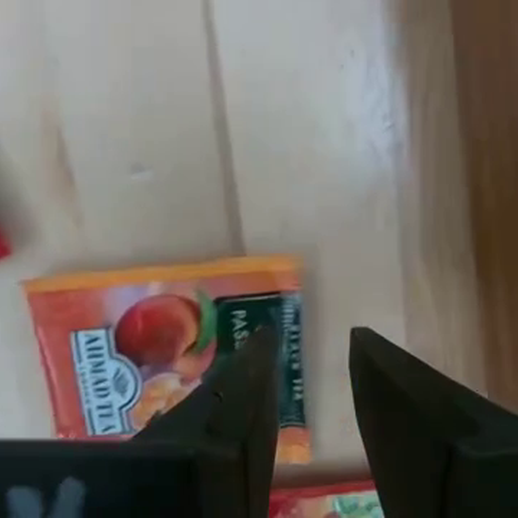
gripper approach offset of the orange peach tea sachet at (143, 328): 20 millimeters
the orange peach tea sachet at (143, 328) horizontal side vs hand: Left
